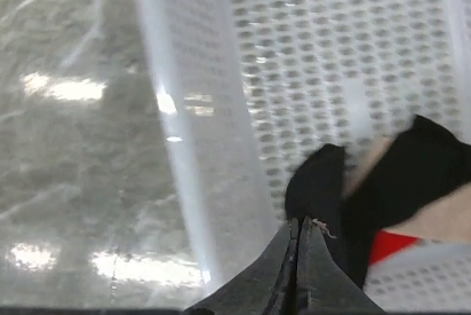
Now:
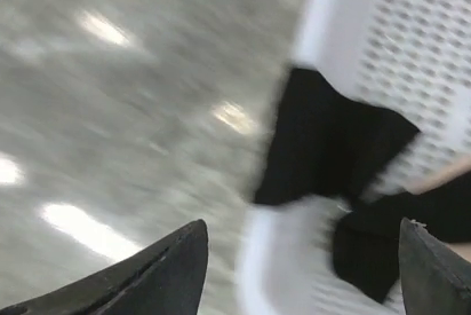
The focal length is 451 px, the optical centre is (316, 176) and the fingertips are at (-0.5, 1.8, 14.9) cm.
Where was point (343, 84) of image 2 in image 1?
[246, 130]
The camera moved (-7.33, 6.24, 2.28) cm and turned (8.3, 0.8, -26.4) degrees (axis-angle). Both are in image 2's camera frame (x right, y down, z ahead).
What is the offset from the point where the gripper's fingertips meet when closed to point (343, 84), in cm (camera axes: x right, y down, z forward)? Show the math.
Same point in image 1: (246, 130)
Lens distortion: small
Corrected for the turn = (246, 130) rotated by (-8.3, -0.8, 26.4) degrees = (253, 166)
Shift in x = 253 - 343 = -90 px
Pixels from centre = 253 - 316 = -63 px
Depth = (focal length × move right - pixels from centre × move ahead) / shift = (451 × (-7.33) - (-63) × 2.28) / (-90) = (-3305.83 - (-143.64)) / (-90) = -3162.19 / (-90) = 35.1 cm
Right of the camera = (x - centre x) × depth / focal length = (343 - 316) × 35.1 / 451 = 2.1 cm
Down from the camera = (y - centre y) × depth / focal length = (84 - 176) × 35.1 / 451 = -7.2 cm
From the fingertips = (right, down, depth) - fingertips = (2.1, -7.2, 35.1) - (-0.5, 1.8, 14.9) = (2.6, -9.0, 20.2) cm
Between the fingers? no
